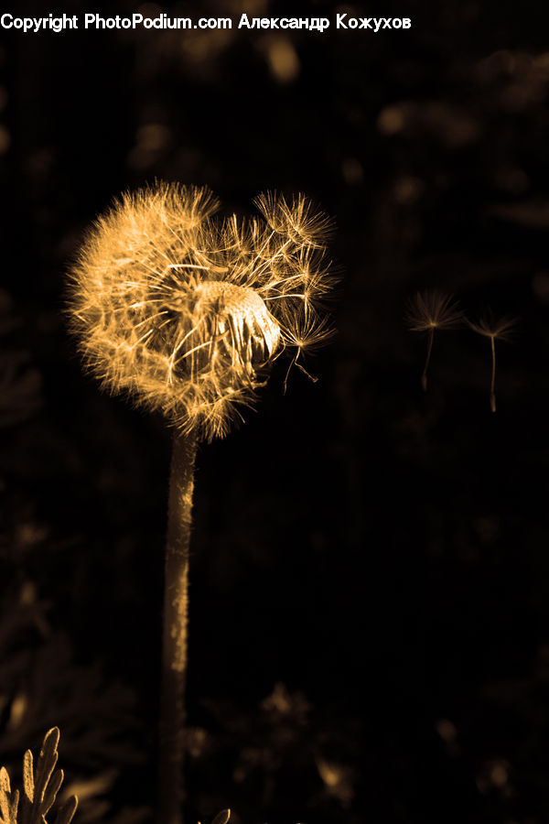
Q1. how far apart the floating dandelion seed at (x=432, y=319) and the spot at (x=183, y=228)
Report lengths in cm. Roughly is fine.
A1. 4 cm

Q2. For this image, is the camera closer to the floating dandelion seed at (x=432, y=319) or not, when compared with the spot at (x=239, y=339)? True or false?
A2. False

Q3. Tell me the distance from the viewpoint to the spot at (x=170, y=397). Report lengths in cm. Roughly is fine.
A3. 15 cm

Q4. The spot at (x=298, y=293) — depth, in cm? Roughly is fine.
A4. 16 cm

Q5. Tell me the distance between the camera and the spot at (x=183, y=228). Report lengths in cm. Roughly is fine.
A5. 16 cm

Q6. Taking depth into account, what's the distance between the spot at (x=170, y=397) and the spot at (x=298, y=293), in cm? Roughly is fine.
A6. 3 cm

